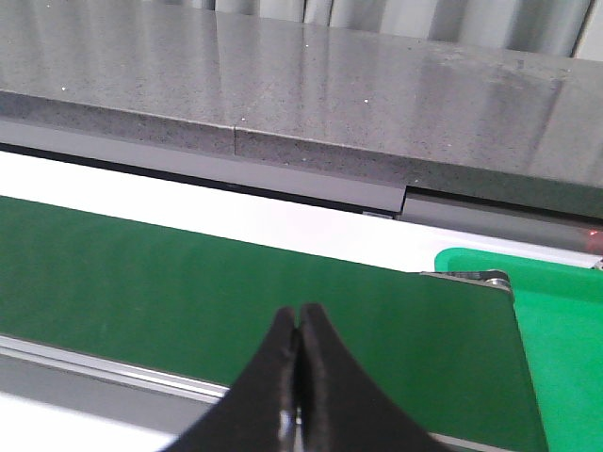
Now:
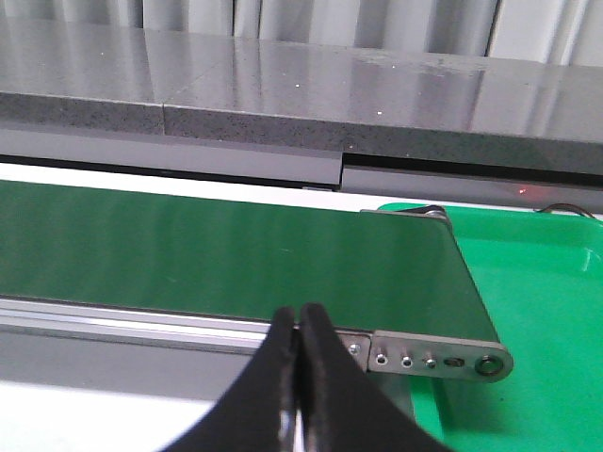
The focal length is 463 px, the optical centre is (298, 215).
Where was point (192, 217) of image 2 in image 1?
[258, 269]
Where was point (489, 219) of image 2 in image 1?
[553, 275]
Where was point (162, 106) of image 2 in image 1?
[234, 129]
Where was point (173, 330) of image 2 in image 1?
hidden
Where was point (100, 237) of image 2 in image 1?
[175, 289]
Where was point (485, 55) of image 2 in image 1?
[572, 55]
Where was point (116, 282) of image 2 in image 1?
[190, 345]
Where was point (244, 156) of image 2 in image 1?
[308, 179]
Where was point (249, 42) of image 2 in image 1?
[319, 33]
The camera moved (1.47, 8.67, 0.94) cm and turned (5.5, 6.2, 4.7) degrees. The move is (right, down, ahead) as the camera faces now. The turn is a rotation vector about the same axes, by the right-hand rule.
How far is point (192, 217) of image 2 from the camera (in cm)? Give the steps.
In image 1: (258, 269)
Lens distortion: small
Without the rotation = (258, 269) rotated by (-5.5, -6.2, -4.7) degrees = (212, 321)
Disparity in y = 321 − 217 = 104 px
Pixels from centre = 321 − 215 = 106 px
Depth = (focal length × move down − pixels from centre × move ahead) / disparity = (463 × 8.67 − 106 × 0.94) / 104 = (4014.21 − 99.64) / 104 = 3914.57 / 104 = 37.6 cm
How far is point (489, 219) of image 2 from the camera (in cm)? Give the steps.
In image 1: (553, 275)
Lens distortion: small
Without the rotation = (553, 275) rotated by (-5.5, -6.2, -4.7) degrees = (500, 298)
Disparity in y = 298 − 219 = 79 px
Pixels from centre = 298 − 215 = 83 px
Depth = (focal length × move down − pixels from centre × move ahead) / disparity = (463 × 8.67 − 83 × 0.94) / 79 = (4014.21 − 78.02) / 79 = 3936.19 / 79 = 49.8 cm
